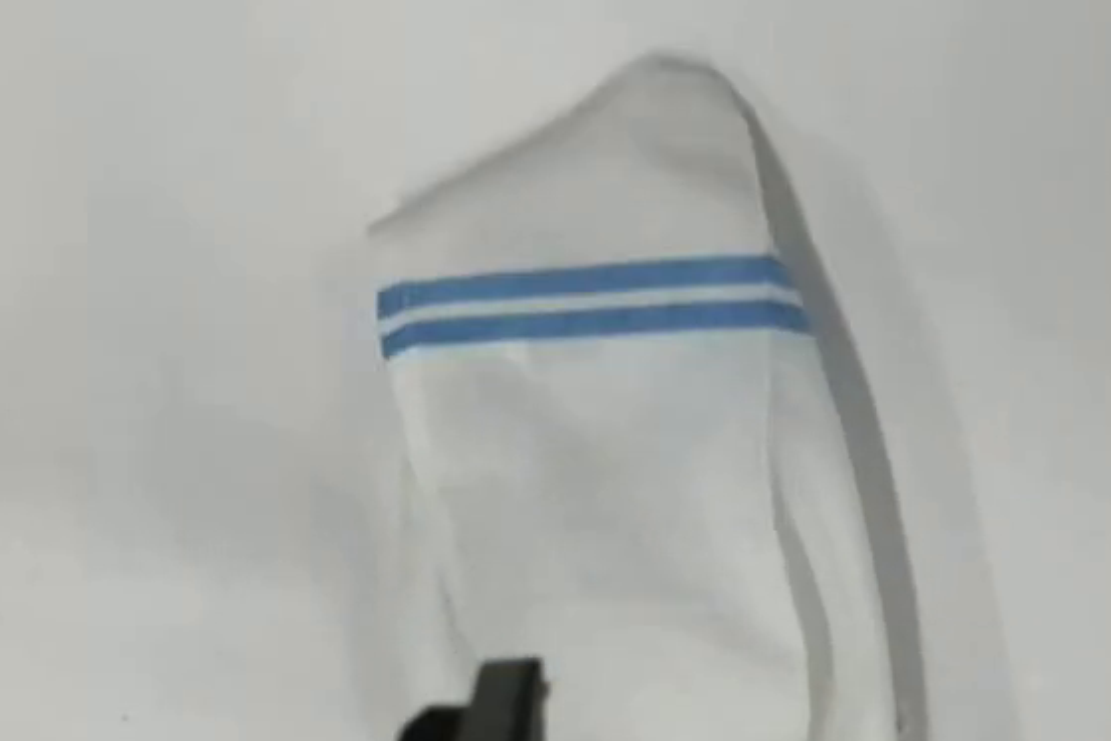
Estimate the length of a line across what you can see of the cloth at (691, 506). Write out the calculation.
True size ≈ 17.6 cm
Edge pixels: (416, 572), (888, 460)
Size in pixels = sqrt((888 - 416)^2 + (572 - 460)^2) = 485 px
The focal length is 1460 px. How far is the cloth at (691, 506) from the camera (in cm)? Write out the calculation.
Distance from the camera = focal length * true size / size in pixels = 1460 * 17.6 / 485 = 53.0 cm
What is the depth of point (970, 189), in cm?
49.3
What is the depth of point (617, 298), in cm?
48.6
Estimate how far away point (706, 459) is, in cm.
48.9
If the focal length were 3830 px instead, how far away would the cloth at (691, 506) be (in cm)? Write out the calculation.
Distance from the camera = focal length * true size / size in pixels = 3830 * 17.6 / 485 = 139.0 cm
